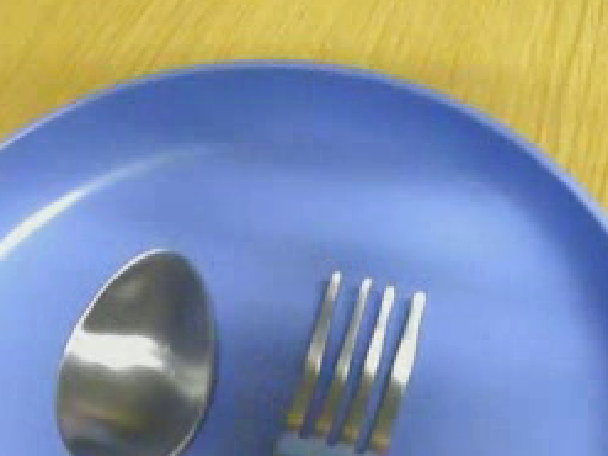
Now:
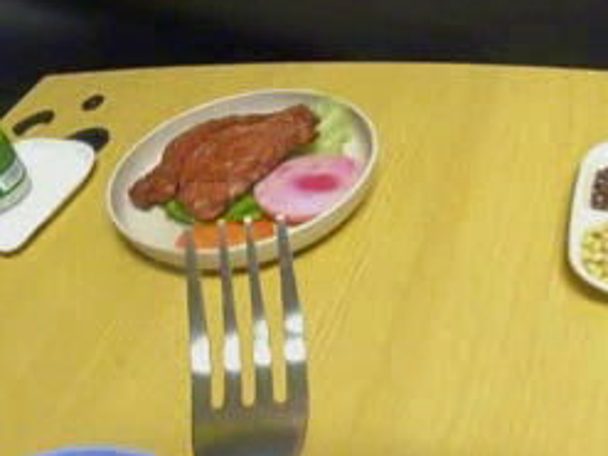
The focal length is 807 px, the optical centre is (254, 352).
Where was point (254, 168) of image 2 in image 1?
out of view
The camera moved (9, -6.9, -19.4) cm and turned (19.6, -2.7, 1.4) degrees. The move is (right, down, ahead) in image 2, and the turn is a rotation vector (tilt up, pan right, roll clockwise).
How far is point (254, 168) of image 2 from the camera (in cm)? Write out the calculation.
Match in image 1: out of view, so can't triangulate
Depth by eye ≈ 56.0 cm
